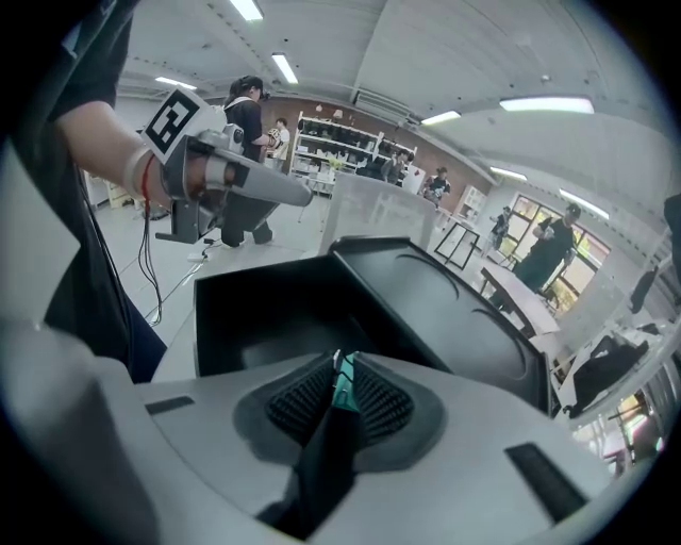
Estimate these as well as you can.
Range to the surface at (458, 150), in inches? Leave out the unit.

133.3

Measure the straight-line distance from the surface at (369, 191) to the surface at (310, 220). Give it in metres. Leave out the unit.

2.068

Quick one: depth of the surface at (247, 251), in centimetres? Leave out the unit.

152.6

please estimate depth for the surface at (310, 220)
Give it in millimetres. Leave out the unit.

2498

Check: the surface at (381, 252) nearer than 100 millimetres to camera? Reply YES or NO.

NO

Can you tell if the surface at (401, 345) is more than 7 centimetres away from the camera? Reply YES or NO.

YES

